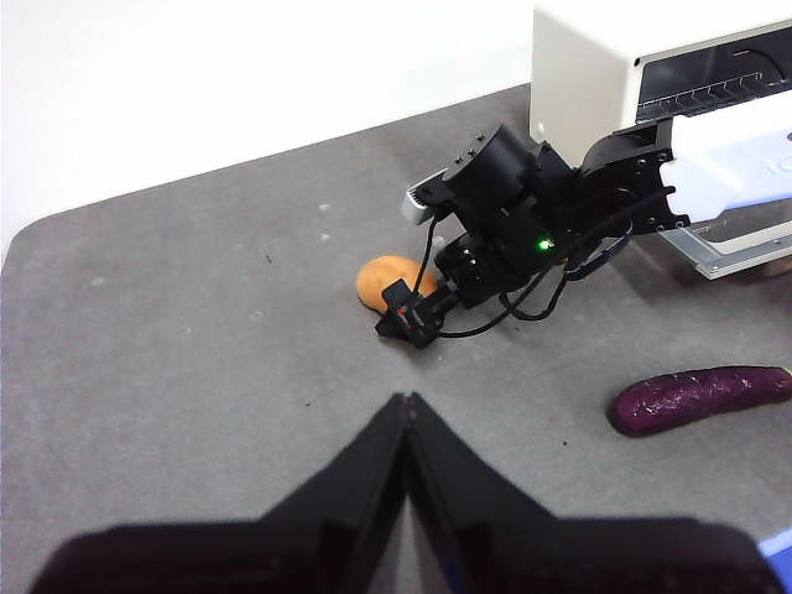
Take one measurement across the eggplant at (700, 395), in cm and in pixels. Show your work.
Real size ≈ 3.6 cm
Edge pixels: (694, 371), (705, 416)
Size in pixels = √((705 − 694)² + (416 − 371)²) = 46 px
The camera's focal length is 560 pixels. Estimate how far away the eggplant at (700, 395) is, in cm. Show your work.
Depth = focal length × real size ÷ size in pixels = 560 × 3.6 ÷ 46 = 43.8 cm
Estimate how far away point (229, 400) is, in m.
0.536
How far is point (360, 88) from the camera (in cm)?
89.1
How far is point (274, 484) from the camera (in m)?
0.465
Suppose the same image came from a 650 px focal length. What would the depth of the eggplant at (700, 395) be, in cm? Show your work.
Depth = focal length × real size ÷ size in pixels = 650 × 3.6 ÷ 46 = 50.9 cm
